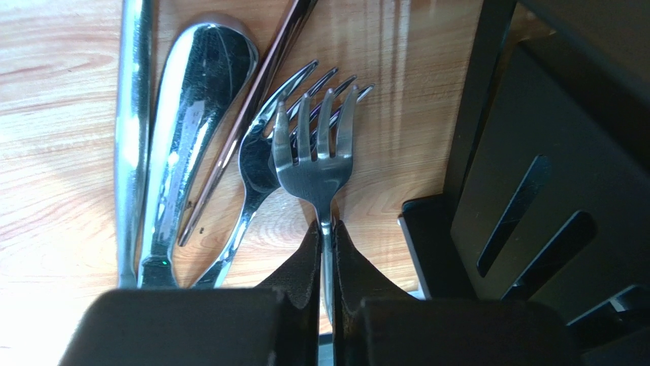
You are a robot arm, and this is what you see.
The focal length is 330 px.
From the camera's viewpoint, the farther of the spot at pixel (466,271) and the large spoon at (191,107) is the spot at pixel (466,271).
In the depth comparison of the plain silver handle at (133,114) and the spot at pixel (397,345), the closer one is the spot at pixel (397,345).
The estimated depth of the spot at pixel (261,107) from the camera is 95mm.
